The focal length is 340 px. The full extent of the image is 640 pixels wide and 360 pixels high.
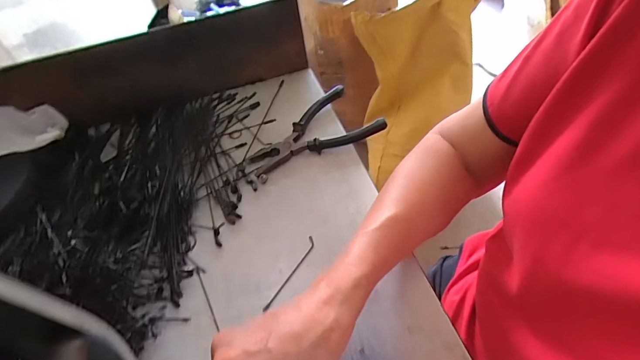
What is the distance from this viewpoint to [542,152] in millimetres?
239

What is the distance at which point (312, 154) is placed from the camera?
0.435 m

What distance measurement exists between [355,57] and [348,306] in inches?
42.82

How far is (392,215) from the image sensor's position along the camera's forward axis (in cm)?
26.8

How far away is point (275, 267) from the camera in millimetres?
342

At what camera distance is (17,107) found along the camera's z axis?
473mm

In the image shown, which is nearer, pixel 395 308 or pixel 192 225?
pixel 395 308

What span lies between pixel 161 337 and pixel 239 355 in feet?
0.512

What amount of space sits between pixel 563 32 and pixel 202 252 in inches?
14.15

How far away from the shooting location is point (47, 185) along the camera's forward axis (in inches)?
16.75

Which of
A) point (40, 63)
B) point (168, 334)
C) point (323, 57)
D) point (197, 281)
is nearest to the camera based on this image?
point (168, 334)

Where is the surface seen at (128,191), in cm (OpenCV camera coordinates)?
(-21.7, 1.4, 38.9)

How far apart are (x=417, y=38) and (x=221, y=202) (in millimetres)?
778

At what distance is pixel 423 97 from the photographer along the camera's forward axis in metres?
1.067

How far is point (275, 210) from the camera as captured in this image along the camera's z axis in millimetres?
386

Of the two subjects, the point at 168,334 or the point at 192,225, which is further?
the point at 192,225

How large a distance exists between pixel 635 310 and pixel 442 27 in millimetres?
908

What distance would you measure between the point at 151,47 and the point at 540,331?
1.806 ft

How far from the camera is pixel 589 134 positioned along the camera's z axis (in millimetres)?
206

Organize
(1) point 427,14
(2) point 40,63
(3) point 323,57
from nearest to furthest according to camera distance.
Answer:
(2) point 40,63
(1) point 427,14
(3) point 323,57

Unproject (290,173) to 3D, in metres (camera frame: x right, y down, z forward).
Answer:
(-0.036, -0.008, 0.426)

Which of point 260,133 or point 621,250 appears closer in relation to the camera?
point 621,250

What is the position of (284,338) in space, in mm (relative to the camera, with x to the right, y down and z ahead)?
(-21, 91, 196)
